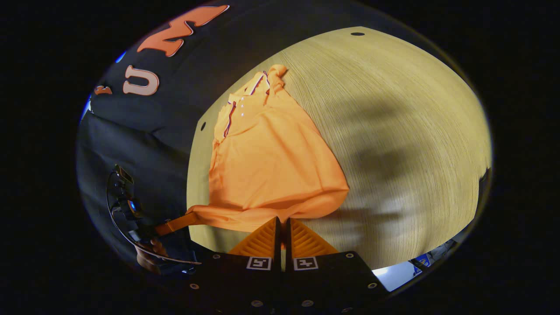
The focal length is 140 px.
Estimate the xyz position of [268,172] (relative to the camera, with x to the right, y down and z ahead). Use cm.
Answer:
(-2.1, 2.1, 23.2)

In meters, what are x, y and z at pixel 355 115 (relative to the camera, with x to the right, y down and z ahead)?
(0.109, -0.076, 0.177)

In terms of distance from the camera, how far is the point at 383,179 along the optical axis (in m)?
0.134

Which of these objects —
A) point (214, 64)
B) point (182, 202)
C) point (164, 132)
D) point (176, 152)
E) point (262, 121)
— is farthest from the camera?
point (182, 202)

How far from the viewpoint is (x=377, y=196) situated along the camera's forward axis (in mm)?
132

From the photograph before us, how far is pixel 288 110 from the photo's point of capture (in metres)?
0.248

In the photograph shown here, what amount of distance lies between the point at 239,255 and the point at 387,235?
0.524 feet

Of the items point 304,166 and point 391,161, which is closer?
point 391,161

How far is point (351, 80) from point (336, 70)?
61 mm

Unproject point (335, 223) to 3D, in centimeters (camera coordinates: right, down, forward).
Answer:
(6.8, 8.9, 15.1)

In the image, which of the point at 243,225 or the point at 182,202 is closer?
the point at 243,225

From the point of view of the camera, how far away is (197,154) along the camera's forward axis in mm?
529

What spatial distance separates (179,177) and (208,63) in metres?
1.001

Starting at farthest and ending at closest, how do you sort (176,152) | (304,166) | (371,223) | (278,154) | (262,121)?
1. (176,152)
2. (262,121)
3. (278,154)
4. (304,166)
5. (371,223)

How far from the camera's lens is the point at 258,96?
1.095 ft

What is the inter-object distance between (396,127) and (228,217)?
0.304m

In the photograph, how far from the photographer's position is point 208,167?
1.324 feet

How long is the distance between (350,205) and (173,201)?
1.308m

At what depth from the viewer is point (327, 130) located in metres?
0.198

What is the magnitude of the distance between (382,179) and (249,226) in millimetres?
206

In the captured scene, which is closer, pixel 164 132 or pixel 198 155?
pixel 198 155

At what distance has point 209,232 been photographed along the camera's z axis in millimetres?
307

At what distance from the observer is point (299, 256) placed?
0.075m
